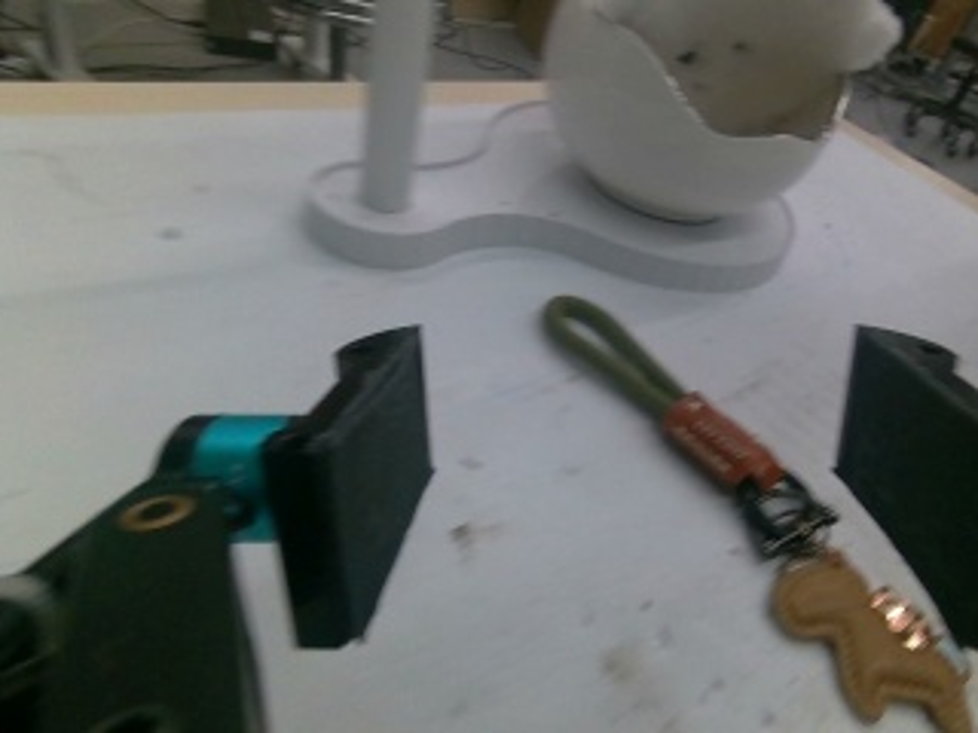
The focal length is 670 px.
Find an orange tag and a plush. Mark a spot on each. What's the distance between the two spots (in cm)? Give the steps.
Orange tag: pixel (722, 450), depth ≈ 21.1 cm
Plush: pixel (756, 53), depth ≈ 27.8 cm
Offset across the image ≈ 16.1 cm
Depth offset = 27.8 - 21.1 = 6.7 cm
Distance = sqrt(offset across the image^2 + depth offset^2) = sqrt(16.1^2 + 6.7^2) = 17.4 cm
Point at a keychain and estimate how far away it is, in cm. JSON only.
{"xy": [893, 664], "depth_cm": 17.7}
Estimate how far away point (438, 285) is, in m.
0.253
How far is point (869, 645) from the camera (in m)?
0.179
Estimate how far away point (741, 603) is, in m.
0.184
